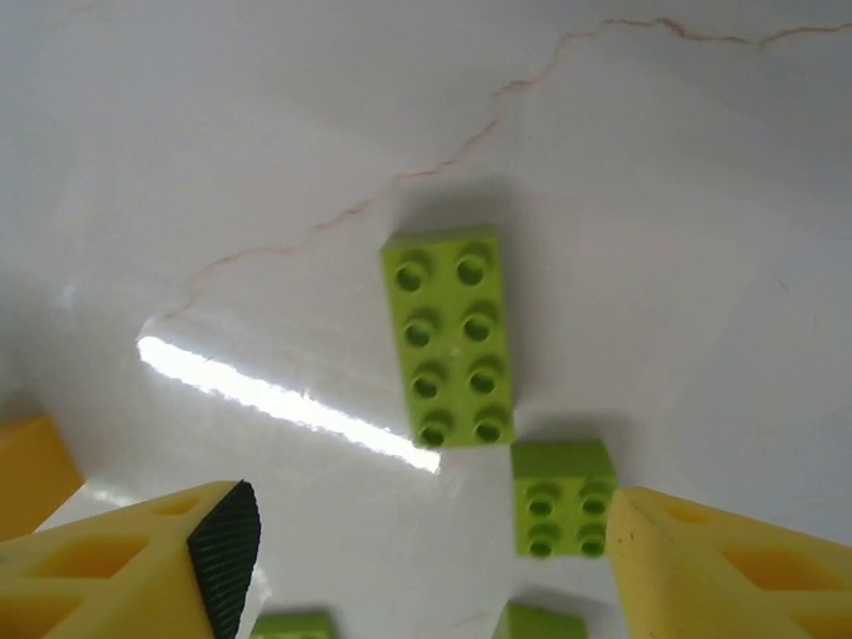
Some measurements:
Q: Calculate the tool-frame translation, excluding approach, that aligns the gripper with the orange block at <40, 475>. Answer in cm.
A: left 13.8, then down 6.0
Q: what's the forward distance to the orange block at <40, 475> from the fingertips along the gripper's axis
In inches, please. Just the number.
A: 2.7
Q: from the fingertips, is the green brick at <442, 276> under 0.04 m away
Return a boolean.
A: False
